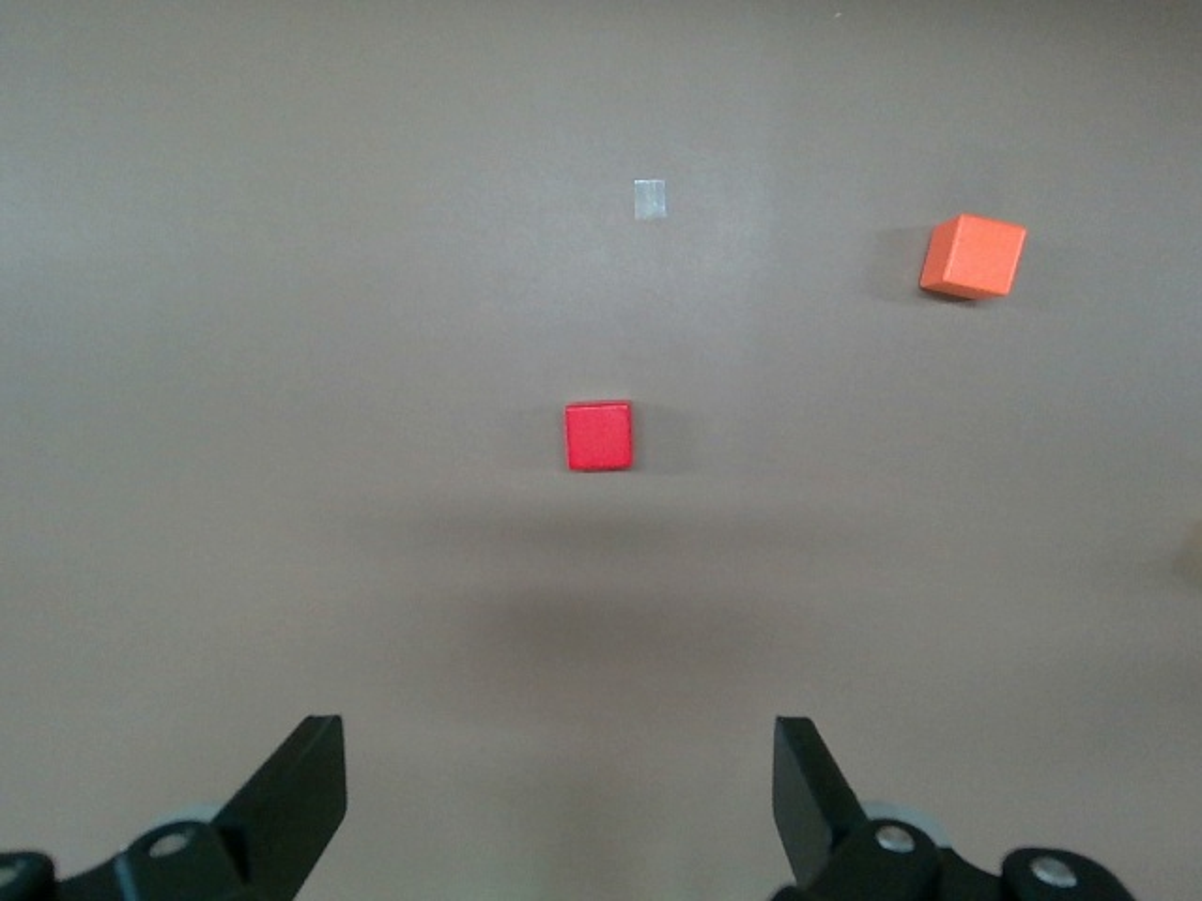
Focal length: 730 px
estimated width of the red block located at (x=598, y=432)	49 millimeters.
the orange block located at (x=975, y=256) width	63 millimeters.
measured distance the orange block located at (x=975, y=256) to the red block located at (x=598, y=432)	300 millimeters.
